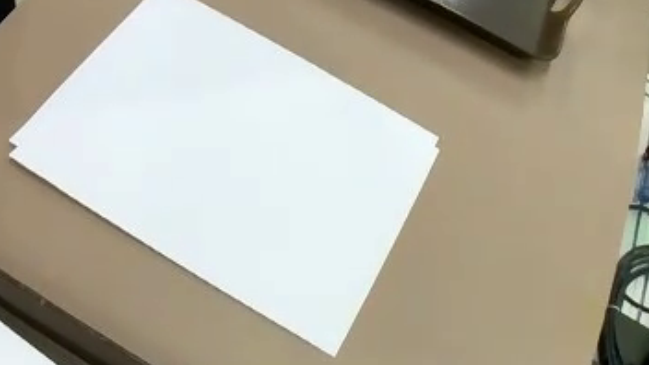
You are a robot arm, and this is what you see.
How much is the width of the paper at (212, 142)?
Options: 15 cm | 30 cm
30 cm
